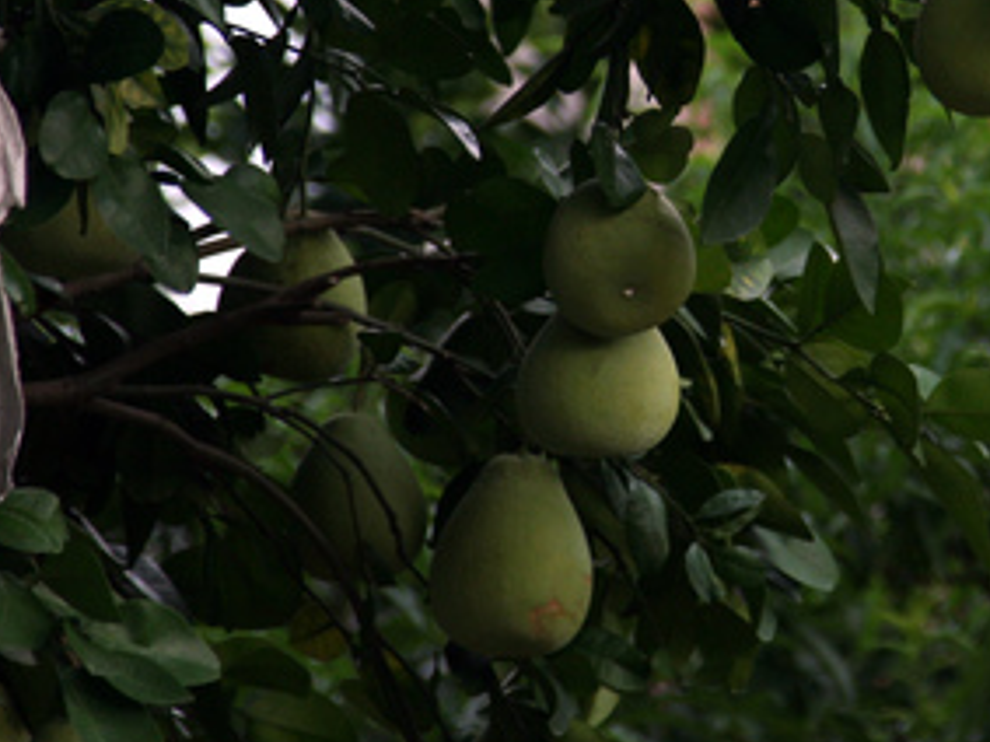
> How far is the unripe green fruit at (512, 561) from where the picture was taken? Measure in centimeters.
298.7 cm
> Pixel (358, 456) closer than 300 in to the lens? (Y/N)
Y
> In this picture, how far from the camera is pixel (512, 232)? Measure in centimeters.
301.3 cm
